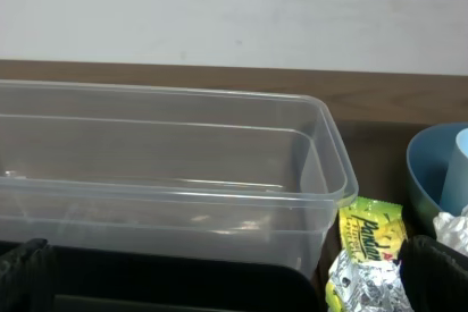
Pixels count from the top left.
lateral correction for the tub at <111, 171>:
left: 113 millimetres
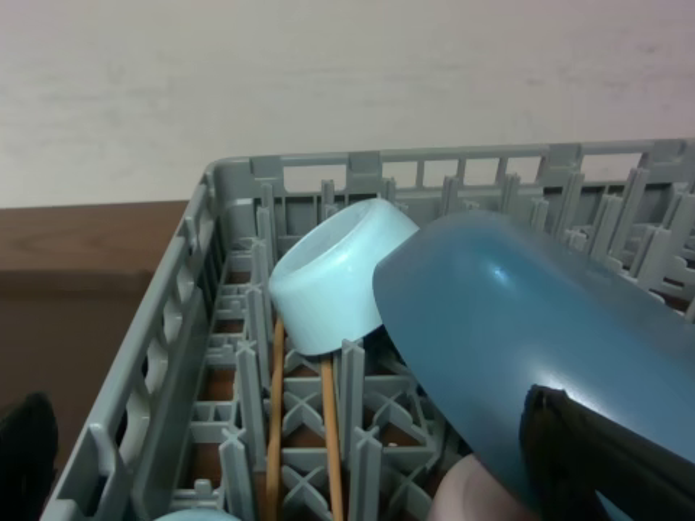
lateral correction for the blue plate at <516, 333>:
right: 74 millimetres
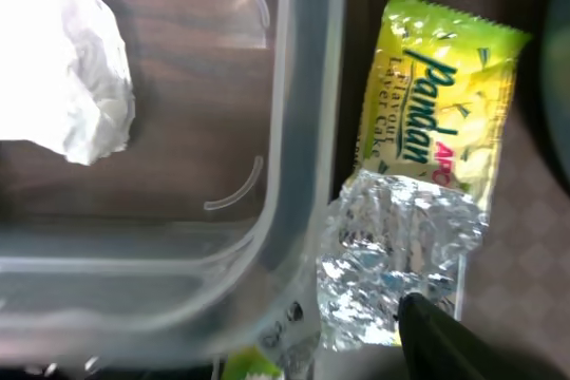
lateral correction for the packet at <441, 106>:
right: 53 millimetres
